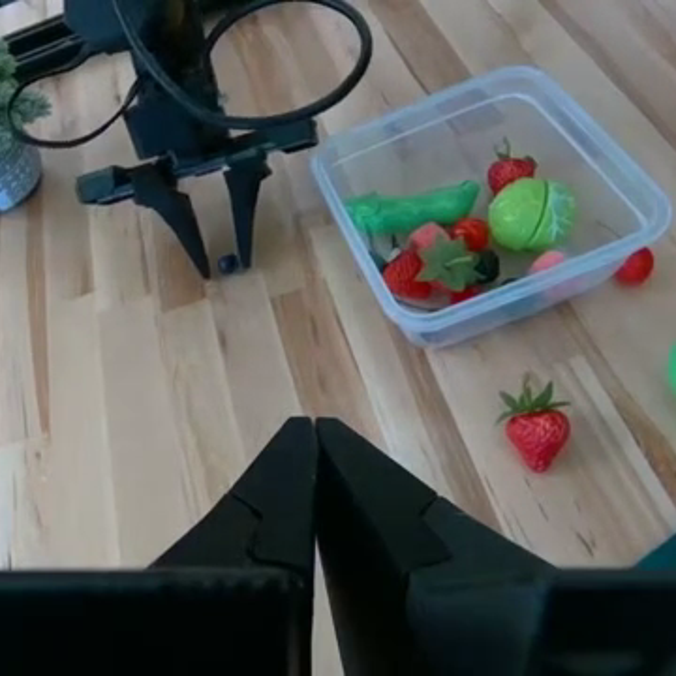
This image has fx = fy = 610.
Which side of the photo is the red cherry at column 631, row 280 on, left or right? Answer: right
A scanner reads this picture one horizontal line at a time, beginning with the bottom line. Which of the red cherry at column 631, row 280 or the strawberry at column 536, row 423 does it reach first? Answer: the strawberry
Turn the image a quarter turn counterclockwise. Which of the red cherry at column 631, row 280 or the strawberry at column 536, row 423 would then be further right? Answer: the strawberry
